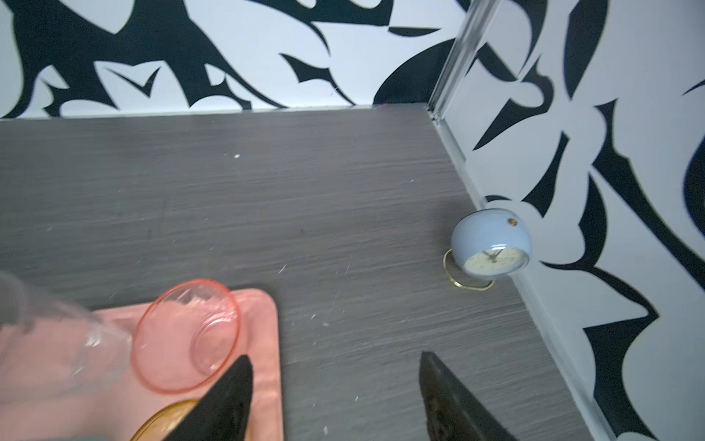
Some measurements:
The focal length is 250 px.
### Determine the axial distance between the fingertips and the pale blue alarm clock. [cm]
approximately 18.6 centimetres

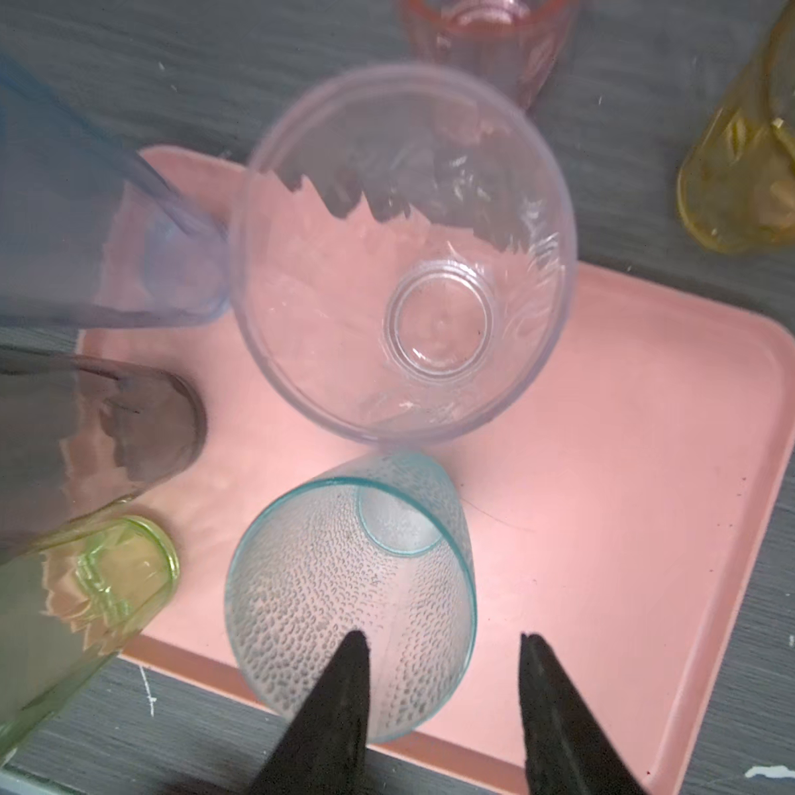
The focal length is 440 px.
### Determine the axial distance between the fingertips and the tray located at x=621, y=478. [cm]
approximately 13.5 centimetres

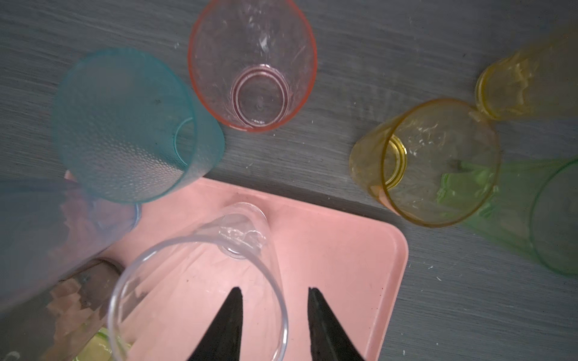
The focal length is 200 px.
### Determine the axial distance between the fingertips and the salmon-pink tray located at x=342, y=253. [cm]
approximately 11.4 centimetres

